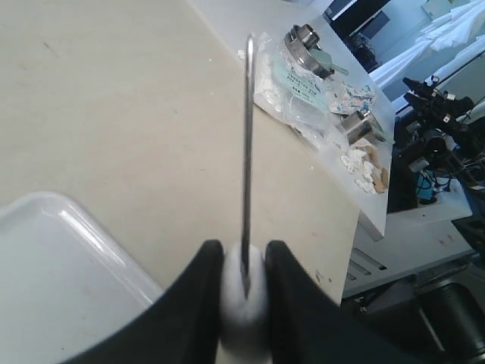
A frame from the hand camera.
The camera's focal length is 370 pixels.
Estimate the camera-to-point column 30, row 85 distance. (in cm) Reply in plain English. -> Point column 30, row 85 lies at roughly 39.8cm from the camera.
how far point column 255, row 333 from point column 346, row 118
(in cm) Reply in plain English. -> Straight-line distance, point column 255, row 333 to point column 346, row 118: 99.6cm.
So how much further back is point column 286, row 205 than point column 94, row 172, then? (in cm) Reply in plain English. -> The extra depth of point column 286, row 205 over point column 94, row 172 is 23.7cm.
